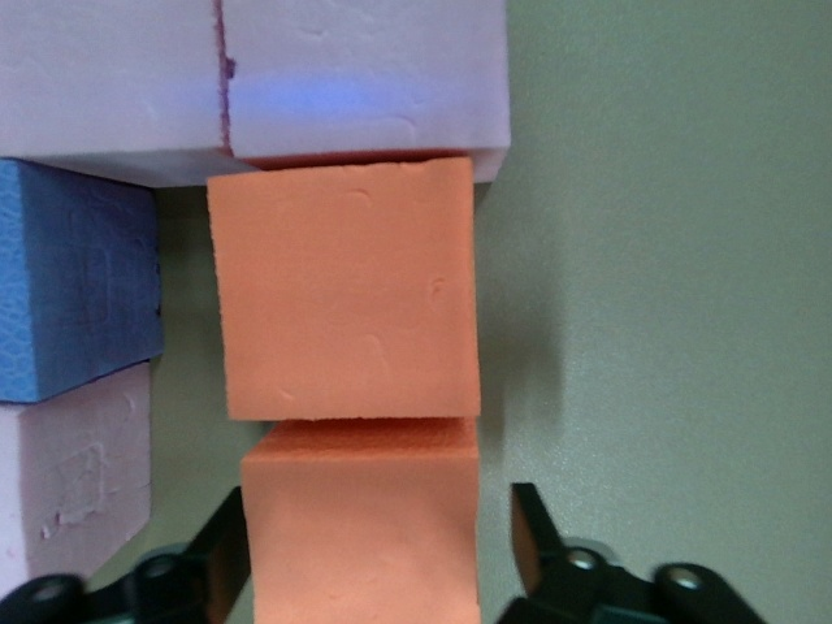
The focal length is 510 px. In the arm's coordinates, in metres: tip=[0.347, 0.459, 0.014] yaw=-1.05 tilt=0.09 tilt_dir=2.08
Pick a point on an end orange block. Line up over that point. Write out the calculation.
End orange block: at (360, 520)
Where the gripper would land: (386, 497)
Gap right in the image ≈ -0.001 m
Gap up in the image ≈ 0.013 m (measured in the arm's xy plane; from this camera angle, the point appears below the landing spot)
Image right, in the arm's axes = (cos(yaw), sin(yaw)) = (cos(-1.05), sin(-1.05)) = (0.498, -0.867)
Image up, in the arm's axes = (-sin(yaw), cos(yaw)) = (0.867, 0.498)
Move = gap right · image right + gap up · image up = -0.001 · (0.498, -0.867) + 0.013 · (0.867, 0.498) = (0.011, 0.007) m
Goal = tip + move = (0.347, 0.459) + (0.011, 0.007) = (0.358, 0.466) m
Distance to move = √(0.011² + 0.007²) = 0.013 m
Lined up to begin with (within 0.02 m)? 0.013 < 0.02, so yes
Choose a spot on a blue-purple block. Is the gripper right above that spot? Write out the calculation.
Blue-purple block: at (73, 280)
Where the gripper would land: (386, 497)
Gap right in the image ≈ -0.081 m
Gap up in the image ≈ 0.073 m
Image right, in the arm's axes = (cos(yaw), sin(yaw)) = (cos(-1.05), sin(-1.05)) = (0.498, -0.867)
Image up, in the arm's axes = (-sin(yaw), cos(yaw)) = (0.867, 0.498)
Move = gap right · image right + gap up · image up = -0.081 · (0.498, -0.867) + 0.073 · (0.867, 0.498) = (0.023, 0.107) m
Goal = tip + move = (0.347, 0.459) + (0.023, 0.107) = (0.370, 0.566) m
Distance to move = √(0.023² + 0.107²) = 0.109 m
Lined up (within 0.02 m)? 0.109 ≥ 0.02, so no
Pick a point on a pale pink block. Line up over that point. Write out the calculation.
Pale pink block: at (363, 78)
Where the gripper would land: (386, 497)
Gap right in the image ≈ 0.003 m
Gap up in the image ≈ 0.117 m
Image right, in the arm's axes = (cos(yaw), sin(yaw)) = (cos(-1.05), sin(-1.05)) = (0.498, -0.867)
Image up, in the arm's axes = (-sin(yaw), cos(yaw)) = (0.867, 0.498)
Move = gap right · image right + gap up · image up = 0.003 · (0.498, -0.867) + 0.117 · (0.867, 0.498) = (0.103, 0.056) m
Goal = tip + move = (0.347, 0.459) + (0.103, 0.056) = (0.450, 0.515) m
Distance to move = √(0.103² + 0.056²) = 0.117 m
Lined up to begin with (within 0.02 m)? 0.117 ≥ 0.02, so no
